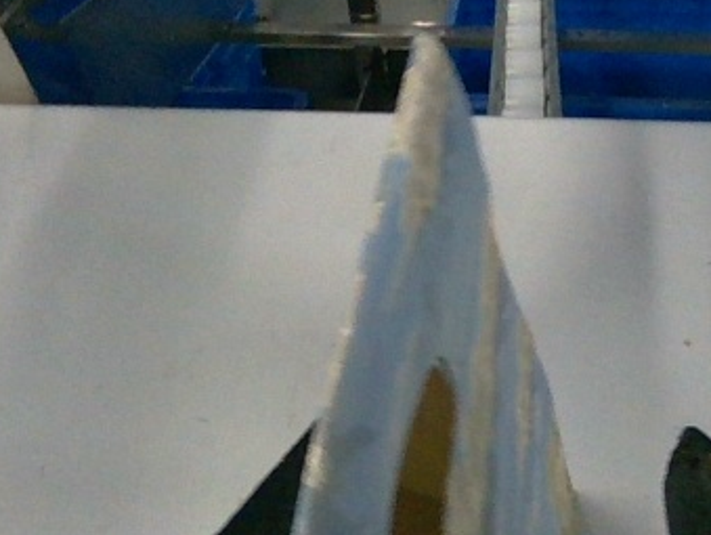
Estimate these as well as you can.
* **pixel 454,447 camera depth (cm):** 9.8
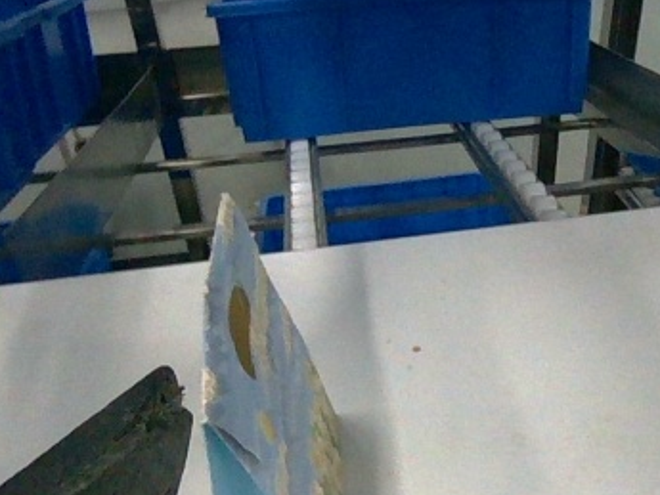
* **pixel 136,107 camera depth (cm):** 109.6
